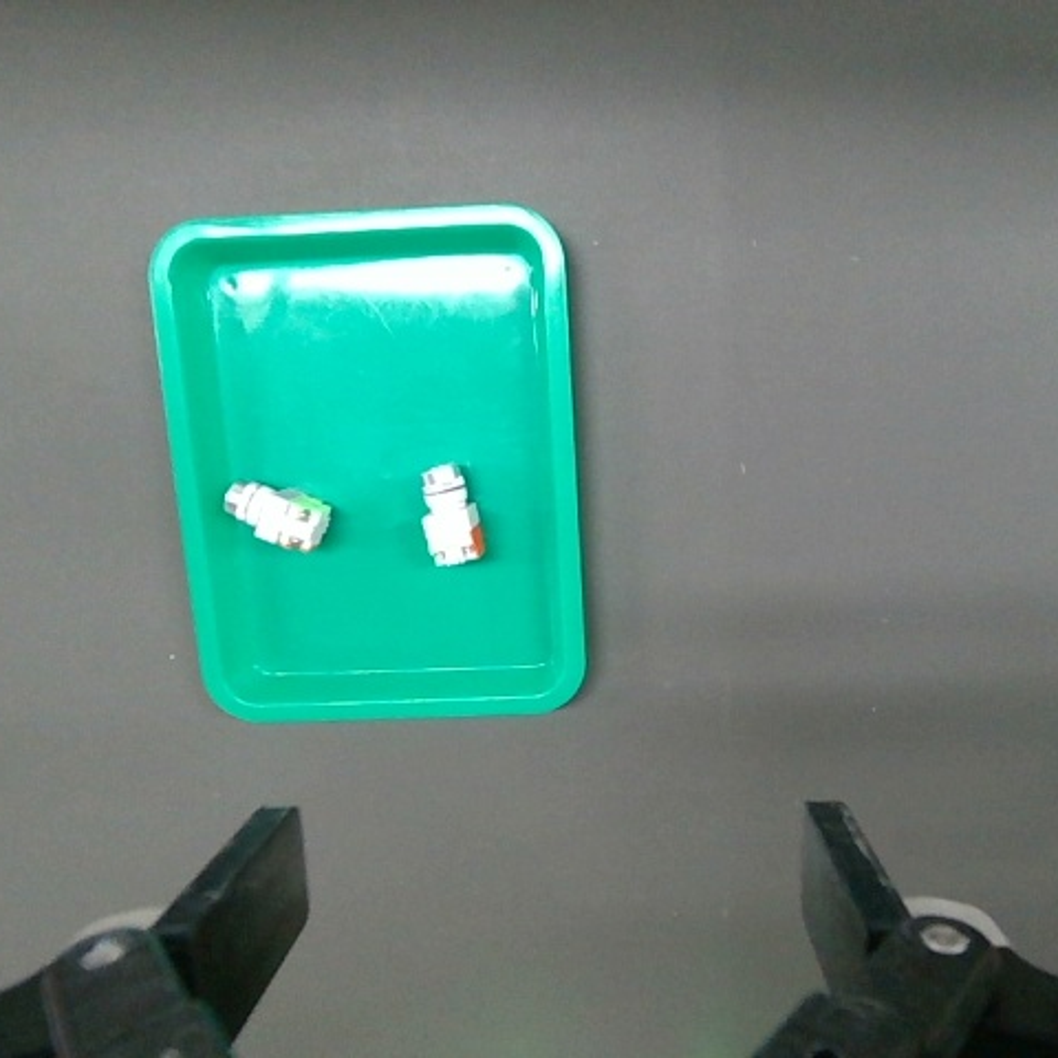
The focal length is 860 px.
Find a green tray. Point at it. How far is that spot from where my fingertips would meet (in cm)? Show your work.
Where the fingertips would meet: pixel (557, 861), depth: about 16.4 cm
Green tray: pixel (347, 353), depth: about 57.2 cm
Forward = object depth - fingertip depth = 57.2 - 16.4 = 40.8 cm
Right of the fingertips: about -16.6 cm
Down from the fingertips: about -18.6 cm
Total distance = sqrt(forward^2 + right^2 + down^2) = sqrt(40.8^2 + (-16.6)^2 + (-18.6)^2) = 47.8 cm
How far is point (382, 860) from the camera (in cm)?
64.0
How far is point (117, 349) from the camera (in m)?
0.575
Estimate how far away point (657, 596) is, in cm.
59.8
